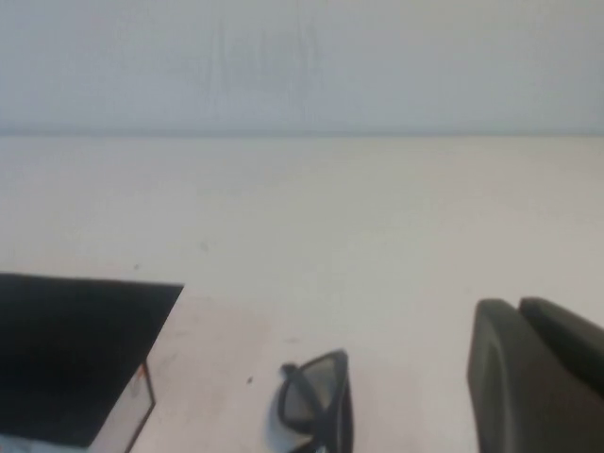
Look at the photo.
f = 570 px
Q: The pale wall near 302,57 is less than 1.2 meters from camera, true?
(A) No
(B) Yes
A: B
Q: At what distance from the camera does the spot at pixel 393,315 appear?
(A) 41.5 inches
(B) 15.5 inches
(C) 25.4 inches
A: B
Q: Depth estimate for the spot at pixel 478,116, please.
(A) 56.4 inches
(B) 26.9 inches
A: B
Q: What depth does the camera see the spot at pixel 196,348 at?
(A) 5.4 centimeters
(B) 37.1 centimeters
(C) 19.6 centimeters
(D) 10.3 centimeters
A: B
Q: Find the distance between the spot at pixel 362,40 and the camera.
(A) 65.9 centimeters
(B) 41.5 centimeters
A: A
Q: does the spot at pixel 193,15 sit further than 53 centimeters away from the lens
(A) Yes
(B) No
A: A
